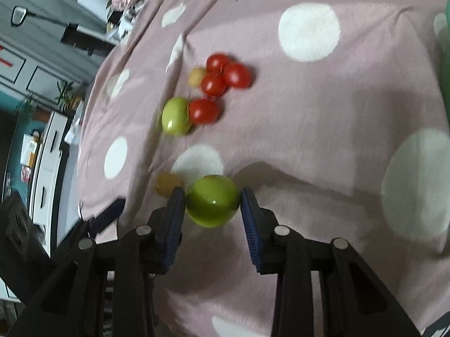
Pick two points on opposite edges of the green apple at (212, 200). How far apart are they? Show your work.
Real span ≈ 3.2 cm
Edge pixels: (212, 174), (212, 228)
Apparent span = 228 - 174 = 54 px
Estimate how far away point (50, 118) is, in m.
1.503
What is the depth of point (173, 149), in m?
0.222
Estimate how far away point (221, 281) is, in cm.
13.9
